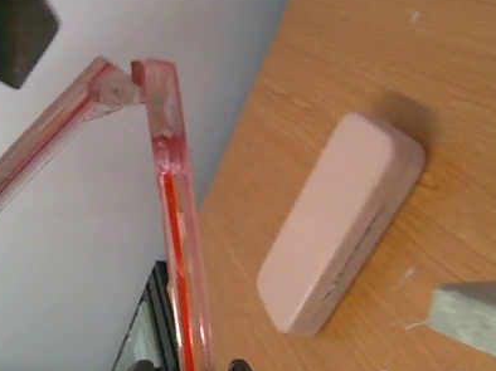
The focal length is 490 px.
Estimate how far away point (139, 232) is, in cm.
73.8
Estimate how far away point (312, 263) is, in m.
0.344
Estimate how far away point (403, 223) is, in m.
0.315
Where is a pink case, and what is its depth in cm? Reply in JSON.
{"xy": [366, 171], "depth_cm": 31.1}
